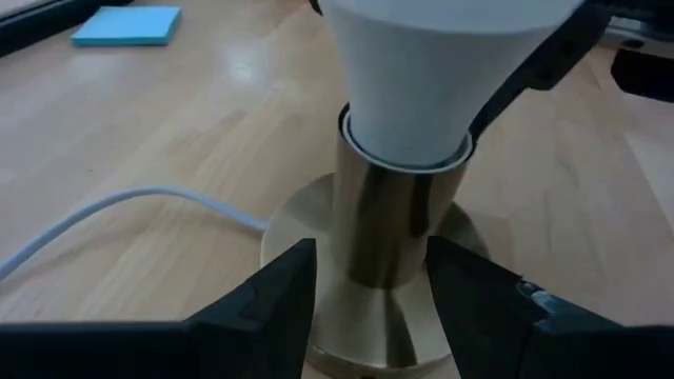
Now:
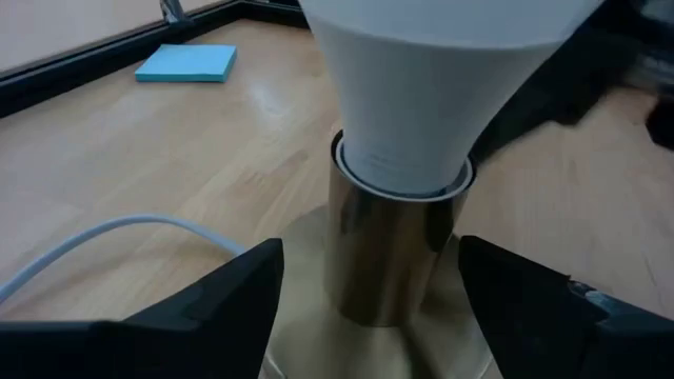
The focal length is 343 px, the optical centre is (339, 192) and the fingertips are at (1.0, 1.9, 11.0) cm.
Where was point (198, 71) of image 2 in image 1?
[139, 33]
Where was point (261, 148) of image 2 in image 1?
[200, 109]
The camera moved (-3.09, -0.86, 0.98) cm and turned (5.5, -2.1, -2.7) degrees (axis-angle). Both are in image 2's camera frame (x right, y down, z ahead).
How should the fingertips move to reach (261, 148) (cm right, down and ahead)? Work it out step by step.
Match in image 1: (200, 109)
Lens distortion: small
With the camera's turn undone = (200, 109) rotated by (-5.5, 2.1, 2.7) degrees = (220, 138)
Parallax in x = 220 − 261 = -41 px
Pixels from centre = 220 − 339 = -119 px
Depth = (focal length × move right − pixels from centre × move ahead) / parallax = (343 × (-3.09) − (-119) × 0.98) / (-41) = (-1059.87 − (-116.62)) / (-41) = -943.25 / (-41) = 23.0 cm
Right of the camera = (x − centre x) × depth / focal length = (261 − 339) × 23.0 / 343 = -5.2 cm
Down from the camera = (y − centre y) × depth / focal length = (148 − 192) × 23.0 / 343 = -3.0 cm
From the fingertips = (right, down, depth) − fingertips = (-5.2, -3.0, 23.0) − (1.0, 1.9, 11.0) = (-6.2, -4.9, 12.0) cm
If I closed now, would that point be between the fingertips? no
